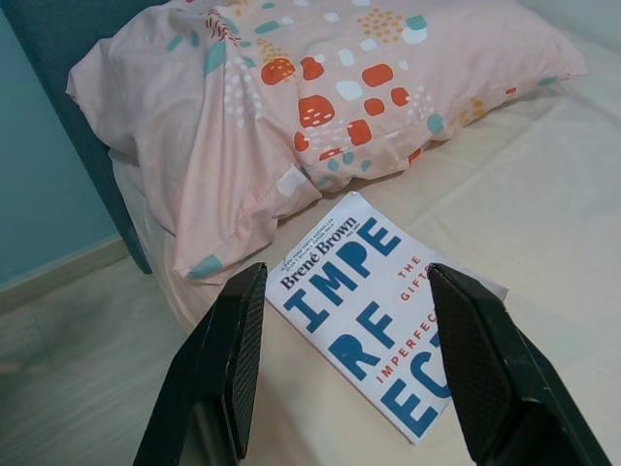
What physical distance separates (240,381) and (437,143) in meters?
0.50

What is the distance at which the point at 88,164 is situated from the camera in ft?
2.08

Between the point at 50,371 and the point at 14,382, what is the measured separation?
7.1cm

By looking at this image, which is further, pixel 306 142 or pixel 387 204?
pixel 387 204

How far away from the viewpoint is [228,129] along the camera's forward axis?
35.6 cm

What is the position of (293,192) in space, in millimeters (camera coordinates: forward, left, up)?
(381, 19, 36)

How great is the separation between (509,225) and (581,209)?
10.4 centimetres

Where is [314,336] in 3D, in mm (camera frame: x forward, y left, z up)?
(351, -1, -94)

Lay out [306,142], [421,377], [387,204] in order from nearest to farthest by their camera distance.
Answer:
[421,377] → [306,142] → [387,204]

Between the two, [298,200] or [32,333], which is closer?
[298,200]

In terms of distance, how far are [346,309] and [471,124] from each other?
1.150ft

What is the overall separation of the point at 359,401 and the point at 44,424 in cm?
73.5

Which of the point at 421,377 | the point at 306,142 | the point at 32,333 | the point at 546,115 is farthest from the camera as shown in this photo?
the point at 32,333

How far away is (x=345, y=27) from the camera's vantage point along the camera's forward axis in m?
0.43

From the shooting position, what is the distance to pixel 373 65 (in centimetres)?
41.9

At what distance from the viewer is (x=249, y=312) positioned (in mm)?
87

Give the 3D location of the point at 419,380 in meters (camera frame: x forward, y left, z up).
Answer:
(0.327, -0.088, -0.124)

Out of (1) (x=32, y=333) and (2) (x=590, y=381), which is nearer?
(2) (x=590, y=381)

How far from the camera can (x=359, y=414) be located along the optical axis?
320 mm

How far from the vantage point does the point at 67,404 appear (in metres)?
0.77

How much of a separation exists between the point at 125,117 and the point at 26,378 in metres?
0.65

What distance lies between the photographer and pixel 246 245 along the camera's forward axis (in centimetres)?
36.9

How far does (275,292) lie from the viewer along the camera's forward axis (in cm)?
37.6
